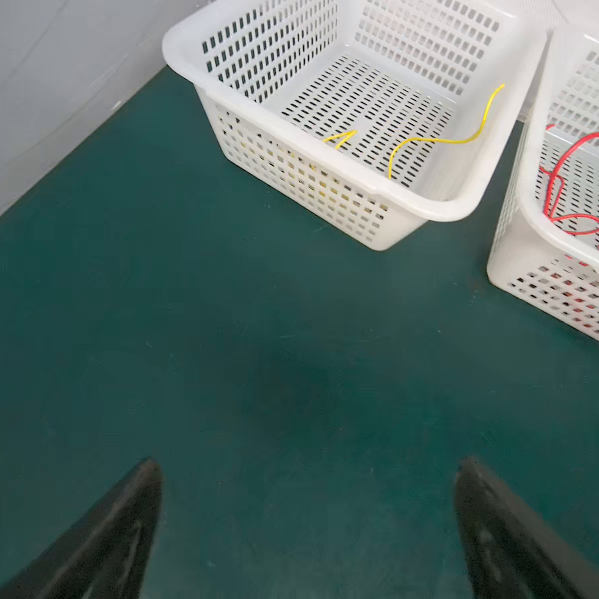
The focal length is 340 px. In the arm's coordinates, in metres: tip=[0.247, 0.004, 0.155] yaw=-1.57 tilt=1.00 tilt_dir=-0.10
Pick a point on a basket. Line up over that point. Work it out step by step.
Basket: at (303, 71)
Going straight down, the gripper lands at: (266, 493)
Gap right in the image ≈ 0.020 m
Gap up in the image ≈ 0.417 m
Image right, in the arm's axes = (cos(yaw), sin(yaw)) = (cos(-1.57), sin(-1.57)) = (0.001, -1.000)
Image up, in the arm's axes = (-sin(yaw), cos(yaw)) = (1.000, 0.001)
Move = gap right × image right + gap up × image up = 0.020 × (0.001, -1.000) + 0.417 × (1.000, 0.001) = (0.417, -0.020) m
Goal = tip + move = (0.247, 0.004) + (0.417, -0.020) = (0.664, -0.016) m
Distance to move = √(0.417² + (-0.020)²) = 0.417 m
Lined up already (within 0.02 m)? 0.417 ≥ 0.02, so no
